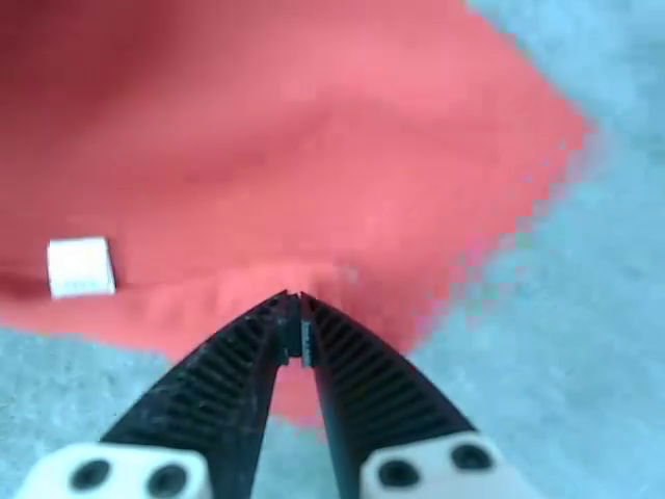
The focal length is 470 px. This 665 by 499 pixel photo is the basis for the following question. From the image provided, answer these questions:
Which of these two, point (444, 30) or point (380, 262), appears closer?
point (444, 30)

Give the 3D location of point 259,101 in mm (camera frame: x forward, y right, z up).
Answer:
(144, -21, 43)

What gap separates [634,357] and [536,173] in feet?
0.302

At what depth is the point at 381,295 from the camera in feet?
0.576

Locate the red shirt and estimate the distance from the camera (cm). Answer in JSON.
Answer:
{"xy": [260, 136], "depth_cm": 14.9}

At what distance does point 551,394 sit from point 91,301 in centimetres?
18.0

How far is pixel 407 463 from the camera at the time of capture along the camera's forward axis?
76mm

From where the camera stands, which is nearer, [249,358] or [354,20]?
[249,358]

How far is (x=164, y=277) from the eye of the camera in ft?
0.536

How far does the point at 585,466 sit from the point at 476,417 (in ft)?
0.197

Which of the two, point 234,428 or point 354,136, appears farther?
point 354,136

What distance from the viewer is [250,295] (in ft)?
0.548

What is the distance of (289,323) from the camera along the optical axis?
0.122 m

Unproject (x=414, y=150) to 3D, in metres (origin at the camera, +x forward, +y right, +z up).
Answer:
(0.156, 0.029, 0.031)

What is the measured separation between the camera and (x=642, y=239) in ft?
0.557

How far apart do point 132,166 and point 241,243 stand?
0.138 feet

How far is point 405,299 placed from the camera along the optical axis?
0.579 feet

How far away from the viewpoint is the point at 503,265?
171 millimetres
